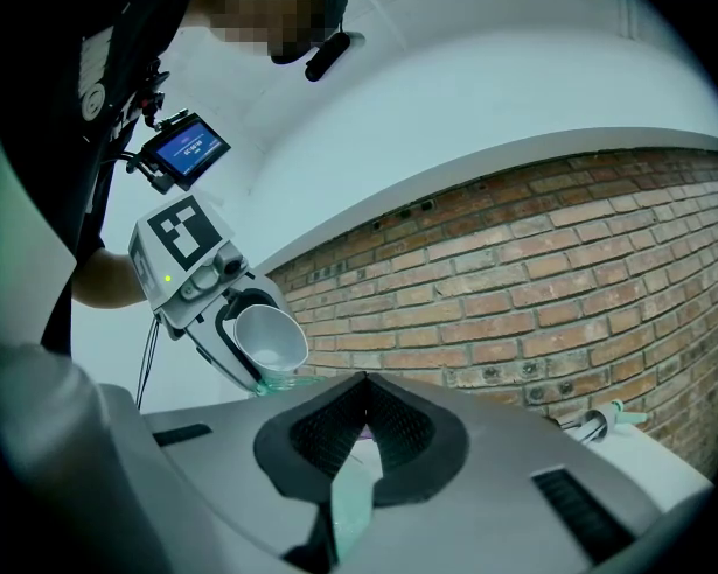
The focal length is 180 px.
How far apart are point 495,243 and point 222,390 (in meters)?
1.578

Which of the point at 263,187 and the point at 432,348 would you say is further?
the point at 263,187

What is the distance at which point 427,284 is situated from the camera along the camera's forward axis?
0.484 metres

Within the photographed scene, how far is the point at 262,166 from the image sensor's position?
1.579 metres

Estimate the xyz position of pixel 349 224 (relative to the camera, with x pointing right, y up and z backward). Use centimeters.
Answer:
(-3.5, 22.8, -62.0)

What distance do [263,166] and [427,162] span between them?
1930 millimetres

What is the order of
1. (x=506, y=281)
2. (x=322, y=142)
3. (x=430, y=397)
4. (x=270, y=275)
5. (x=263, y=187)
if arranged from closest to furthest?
(x=430, y=397) → (x=506, y=281) → (x=322, y=142) → (x=270, y=275) → (x=263, y=187)

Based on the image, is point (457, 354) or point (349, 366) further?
point (349, 366)

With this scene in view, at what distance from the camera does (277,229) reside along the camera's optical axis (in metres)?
0.829

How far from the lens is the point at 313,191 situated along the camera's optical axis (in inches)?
28.07

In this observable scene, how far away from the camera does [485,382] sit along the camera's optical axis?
13.21 inches

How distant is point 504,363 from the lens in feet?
1.050

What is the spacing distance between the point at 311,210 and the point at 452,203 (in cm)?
53.1

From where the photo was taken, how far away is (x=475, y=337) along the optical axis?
0.375m

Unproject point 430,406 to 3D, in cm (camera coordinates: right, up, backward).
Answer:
(3.1, -5.3, -6.6)

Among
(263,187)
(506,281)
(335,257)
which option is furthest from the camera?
(263,187)

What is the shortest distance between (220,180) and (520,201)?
2.051 meters

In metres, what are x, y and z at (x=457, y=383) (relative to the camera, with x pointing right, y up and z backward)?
(0.244, -0.243, -0.373)

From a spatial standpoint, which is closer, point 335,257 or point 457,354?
point 457,354

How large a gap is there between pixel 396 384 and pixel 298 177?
1.081 m

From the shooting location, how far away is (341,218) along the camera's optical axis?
59.0 cm

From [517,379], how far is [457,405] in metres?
0.426

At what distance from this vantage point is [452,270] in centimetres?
44.9
